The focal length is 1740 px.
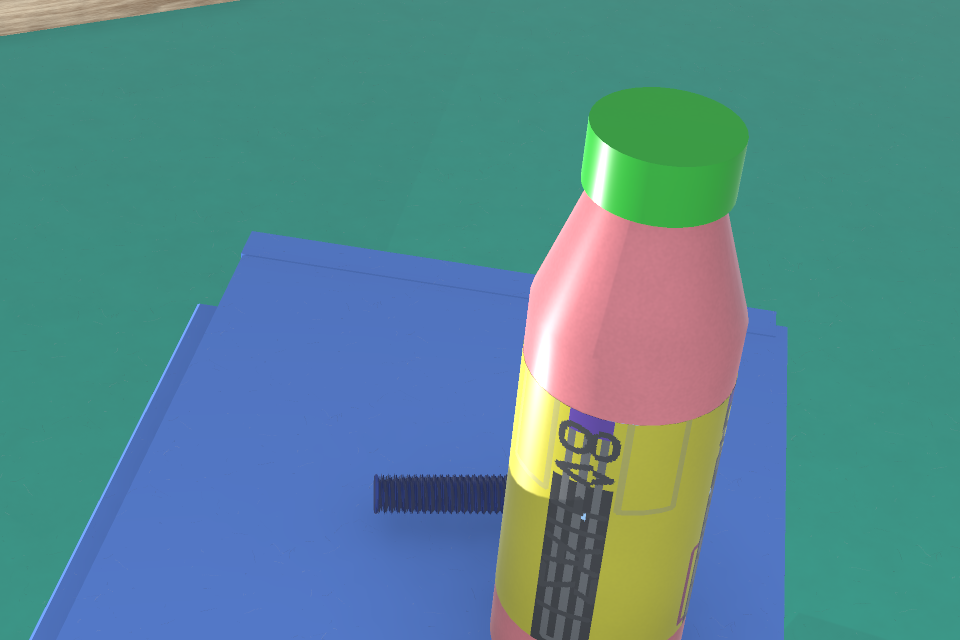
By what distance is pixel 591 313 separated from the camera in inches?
13.03

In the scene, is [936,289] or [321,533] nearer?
[321,533]

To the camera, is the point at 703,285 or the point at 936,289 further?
the point at 936,289

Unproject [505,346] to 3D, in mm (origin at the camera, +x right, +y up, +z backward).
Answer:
(7, -7, -491)

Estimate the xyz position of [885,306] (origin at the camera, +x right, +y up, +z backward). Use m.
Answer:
(0.665, 0.022, -2.860)

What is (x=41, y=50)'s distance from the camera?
333.4 centimetres

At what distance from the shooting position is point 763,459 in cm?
45.9

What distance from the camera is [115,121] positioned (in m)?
3.140

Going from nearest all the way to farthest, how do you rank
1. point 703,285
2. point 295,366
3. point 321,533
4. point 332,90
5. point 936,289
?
1. point 703,285
2. point 321,533
3. point 295,366
4. point 936,289
5. point 332,90

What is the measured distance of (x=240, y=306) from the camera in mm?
496

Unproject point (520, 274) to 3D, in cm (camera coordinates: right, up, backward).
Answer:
(1.2, 1.4, -52.0)

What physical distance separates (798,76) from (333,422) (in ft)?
10.392

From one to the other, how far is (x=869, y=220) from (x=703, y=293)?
9.275 feet

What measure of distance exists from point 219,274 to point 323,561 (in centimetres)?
239.6

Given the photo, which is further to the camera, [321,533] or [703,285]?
[321,533]

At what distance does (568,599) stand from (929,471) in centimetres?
225.0

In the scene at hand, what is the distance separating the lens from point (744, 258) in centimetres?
294.2

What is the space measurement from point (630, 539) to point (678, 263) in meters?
0.064

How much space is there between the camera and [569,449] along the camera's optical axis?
0.347 meters

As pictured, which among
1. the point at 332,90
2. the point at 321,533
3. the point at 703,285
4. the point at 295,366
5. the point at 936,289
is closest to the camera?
the point at 703,285

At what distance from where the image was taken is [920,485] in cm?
249.4

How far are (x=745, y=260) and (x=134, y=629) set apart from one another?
2605mm

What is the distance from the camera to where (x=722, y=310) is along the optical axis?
0.334 metres
